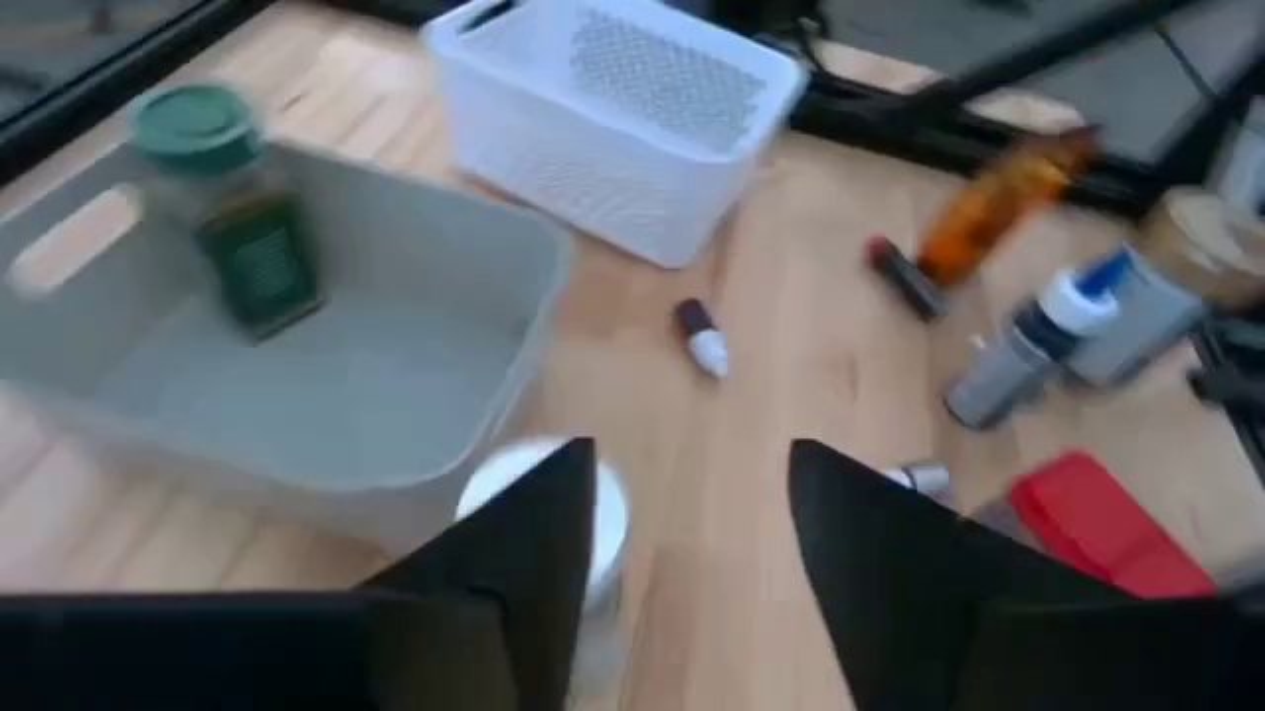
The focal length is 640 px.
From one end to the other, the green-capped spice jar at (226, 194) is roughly 11.0 cm.
